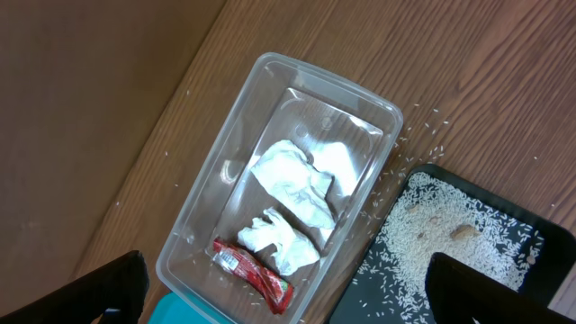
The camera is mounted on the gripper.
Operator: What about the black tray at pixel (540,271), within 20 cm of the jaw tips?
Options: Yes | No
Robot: No
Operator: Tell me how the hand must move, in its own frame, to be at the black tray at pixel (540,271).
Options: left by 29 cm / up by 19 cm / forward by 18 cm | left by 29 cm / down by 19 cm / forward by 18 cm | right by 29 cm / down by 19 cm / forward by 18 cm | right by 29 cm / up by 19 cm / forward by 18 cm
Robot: right by 29 cm / down by 19 cm / forward by 18 cm
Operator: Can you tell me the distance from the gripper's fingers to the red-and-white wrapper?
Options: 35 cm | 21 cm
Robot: 35 cm
